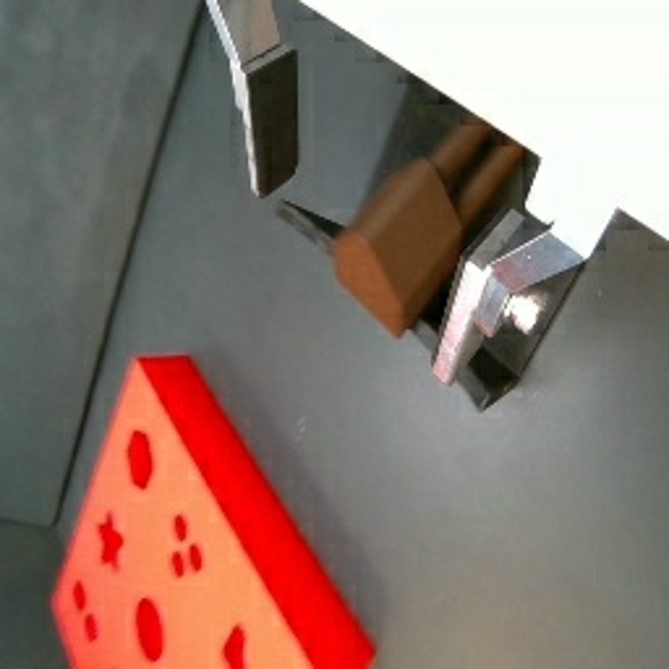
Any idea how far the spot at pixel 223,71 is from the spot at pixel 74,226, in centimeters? About 18 cm
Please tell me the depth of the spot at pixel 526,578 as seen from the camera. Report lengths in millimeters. About 210 mm
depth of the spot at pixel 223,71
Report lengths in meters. About 0.33 m
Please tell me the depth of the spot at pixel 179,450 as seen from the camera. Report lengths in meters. About 0.29 m
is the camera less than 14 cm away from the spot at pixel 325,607 No
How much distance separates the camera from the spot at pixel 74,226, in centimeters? About 38 cm
